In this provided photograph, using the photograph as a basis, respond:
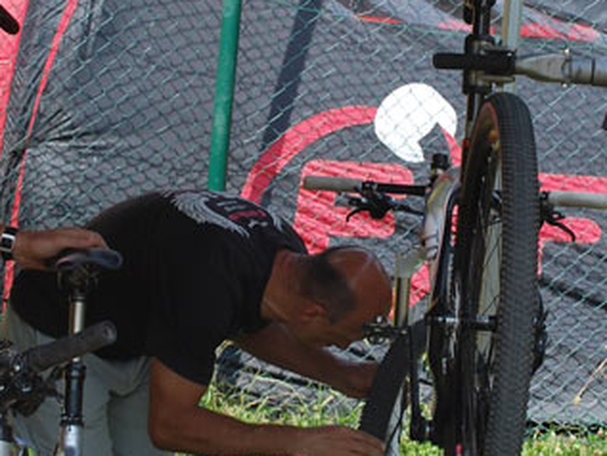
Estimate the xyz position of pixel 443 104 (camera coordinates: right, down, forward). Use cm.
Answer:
(67, -59, 607)

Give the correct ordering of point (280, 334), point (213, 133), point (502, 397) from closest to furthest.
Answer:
1. point (502, 397)
2. point (280, 334)
3. point (213, 133)

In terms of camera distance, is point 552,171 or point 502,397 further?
point 552,171

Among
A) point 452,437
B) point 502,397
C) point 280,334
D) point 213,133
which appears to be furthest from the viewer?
point 213,133

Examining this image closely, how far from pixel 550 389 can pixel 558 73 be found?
4007mm

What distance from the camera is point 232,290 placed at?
3.00 meters

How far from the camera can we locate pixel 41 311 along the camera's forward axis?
3.36 meters

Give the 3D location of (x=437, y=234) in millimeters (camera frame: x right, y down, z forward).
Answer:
(307, 15, 2902)

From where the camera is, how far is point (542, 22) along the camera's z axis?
20.1 ft

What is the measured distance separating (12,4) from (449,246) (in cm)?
373

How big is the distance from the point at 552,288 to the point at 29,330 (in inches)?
134

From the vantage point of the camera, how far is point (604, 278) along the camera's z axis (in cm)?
620

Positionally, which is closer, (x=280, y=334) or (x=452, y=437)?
(x=452, y=437)

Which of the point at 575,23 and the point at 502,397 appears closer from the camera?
the point at 502,397

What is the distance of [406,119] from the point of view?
606 cm

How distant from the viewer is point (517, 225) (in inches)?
90.8

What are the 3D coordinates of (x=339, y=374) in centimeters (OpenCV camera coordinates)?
(10, 40, 349)

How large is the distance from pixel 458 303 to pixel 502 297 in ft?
2.11

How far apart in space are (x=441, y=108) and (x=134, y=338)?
3.07 m

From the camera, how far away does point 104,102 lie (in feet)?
19.8

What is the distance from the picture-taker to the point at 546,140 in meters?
6.14

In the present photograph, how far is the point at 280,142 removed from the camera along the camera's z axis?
605 cm

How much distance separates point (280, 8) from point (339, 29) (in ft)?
0.98
